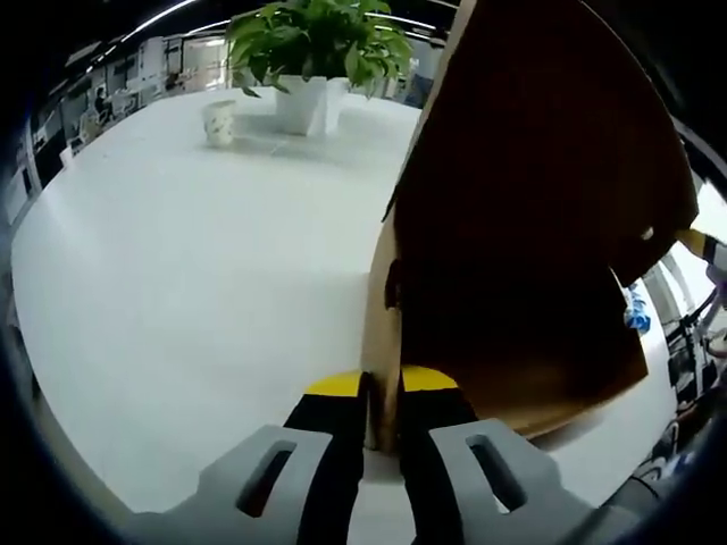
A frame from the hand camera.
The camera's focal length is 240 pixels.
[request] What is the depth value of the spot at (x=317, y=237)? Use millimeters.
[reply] Around 246 millimeters.
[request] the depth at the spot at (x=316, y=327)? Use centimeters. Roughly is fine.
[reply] Roughly 18 centimeters.
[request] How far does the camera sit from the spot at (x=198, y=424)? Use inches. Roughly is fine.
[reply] The camera is 4 inches from the spot at (x=198, y=424).
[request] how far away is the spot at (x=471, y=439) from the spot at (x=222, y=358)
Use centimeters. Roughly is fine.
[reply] The distance is about 17 centimeters.
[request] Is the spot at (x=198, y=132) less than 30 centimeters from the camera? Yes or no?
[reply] No.
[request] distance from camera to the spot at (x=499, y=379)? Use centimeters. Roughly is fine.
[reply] Somewhere near 17 centimeters.
